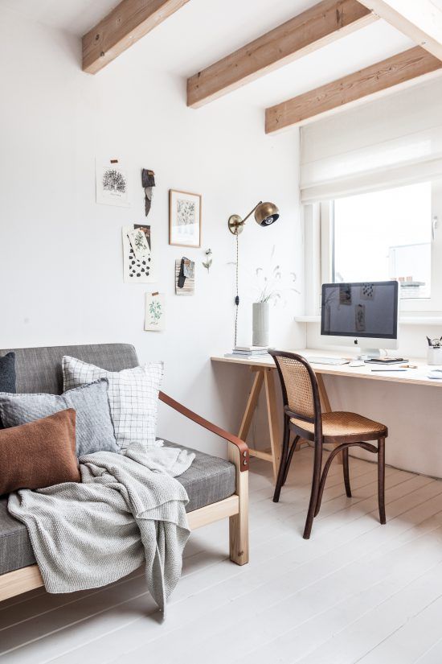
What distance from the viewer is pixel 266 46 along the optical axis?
8.63ft

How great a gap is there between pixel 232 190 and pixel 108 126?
938mm

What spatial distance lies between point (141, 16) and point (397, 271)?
2.14 metres

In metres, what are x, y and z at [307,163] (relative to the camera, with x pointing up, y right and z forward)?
(1.21, 0.62, 3.77)

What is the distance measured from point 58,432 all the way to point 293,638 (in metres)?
1.04

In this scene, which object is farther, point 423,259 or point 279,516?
point 423,259

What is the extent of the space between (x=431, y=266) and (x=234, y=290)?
1.24m

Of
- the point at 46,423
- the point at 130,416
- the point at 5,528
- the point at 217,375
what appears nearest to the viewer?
the point at 5,528

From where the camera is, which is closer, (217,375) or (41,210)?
(41,210)

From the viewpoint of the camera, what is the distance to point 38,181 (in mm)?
2543

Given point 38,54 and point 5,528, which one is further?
point 38,54

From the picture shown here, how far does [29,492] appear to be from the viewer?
5.80 feet

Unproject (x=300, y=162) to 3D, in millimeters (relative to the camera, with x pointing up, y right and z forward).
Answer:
(1237, 586, 3818)

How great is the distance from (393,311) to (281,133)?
151 cm

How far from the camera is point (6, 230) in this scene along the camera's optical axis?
2443mm

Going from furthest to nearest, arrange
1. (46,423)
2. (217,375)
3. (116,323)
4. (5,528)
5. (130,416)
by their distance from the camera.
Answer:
(217,375) > (116,323) > (130,416) > (46,423) > (5,528)

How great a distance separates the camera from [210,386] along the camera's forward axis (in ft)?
11.0

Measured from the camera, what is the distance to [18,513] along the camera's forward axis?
1.63 metres

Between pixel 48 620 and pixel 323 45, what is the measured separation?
8.60ft

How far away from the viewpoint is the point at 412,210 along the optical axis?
3334 millimetres

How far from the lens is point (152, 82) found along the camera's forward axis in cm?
297

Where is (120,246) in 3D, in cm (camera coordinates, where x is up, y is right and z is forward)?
(47, -55, 285)

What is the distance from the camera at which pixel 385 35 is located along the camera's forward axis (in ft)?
8.62
